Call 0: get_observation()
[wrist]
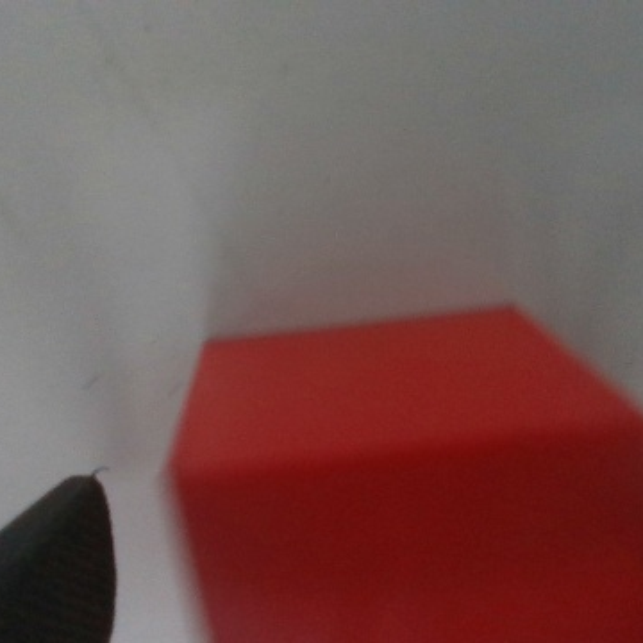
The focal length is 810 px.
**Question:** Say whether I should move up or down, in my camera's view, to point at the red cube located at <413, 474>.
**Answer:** up

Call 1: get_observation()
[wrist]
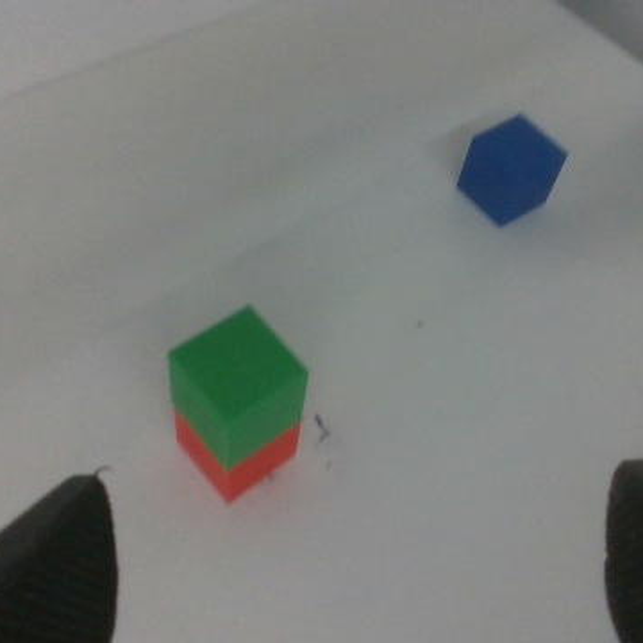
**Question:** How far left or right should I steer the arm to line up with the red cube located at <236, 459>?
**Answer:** 5.4 cm left

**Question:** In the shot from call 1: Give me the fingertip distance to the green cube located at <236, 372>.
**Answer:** 28.7 cm

